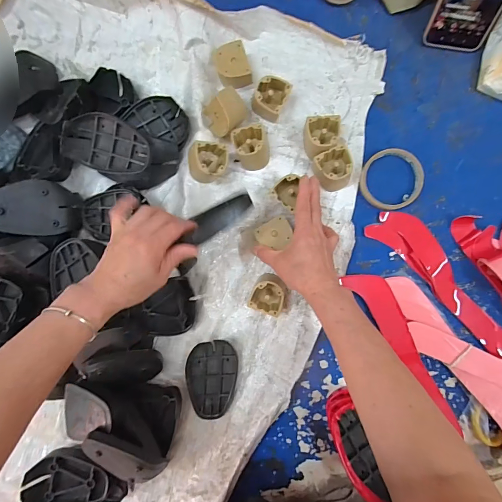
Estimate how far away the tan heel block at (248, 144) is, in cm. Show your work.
Edge pixels: (252, 124), (252, 171)
Real size ~ 6.8 cm
Apparent size = 171 - 124 = 47 px
Focal length ~ 330 px
Distance = focal length * real size / apparent size = 330 * 6.8 / 47 = 47.7 cm
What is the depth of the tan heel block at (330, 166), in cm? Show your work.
Edge pixels: (325, 151), (342, 188)
Real size ~ 5.9 cm
Apparent size = sqrt((342 - 325)**2 + (188 - 151)**2) = 41 px
Distance = focal length * real size / apparent size = 330 * 5.9 / 41 = 47.5 cm
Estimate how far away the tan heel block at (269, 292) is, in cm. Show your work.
Edge pixels: (276, 275), (262, 312)
Real size ~ 5.7 cm
Apparent size = sqrt((276 - 262)**2 + (312 - 275)**2) = 40 px
Distance = focal length * real size / apparent size = 330 * 5.7 / 40 = 47.0 cm
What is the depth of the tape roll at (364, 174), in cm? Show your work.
Edge pixels: (359, 179), (424, 179)
Real size ~ 9.4 cm
Apparent size = 424 - 359 = 65 px
Distance = focal length * real size / apparent size = 330 * 9.4 / 65 = 47.7 cm
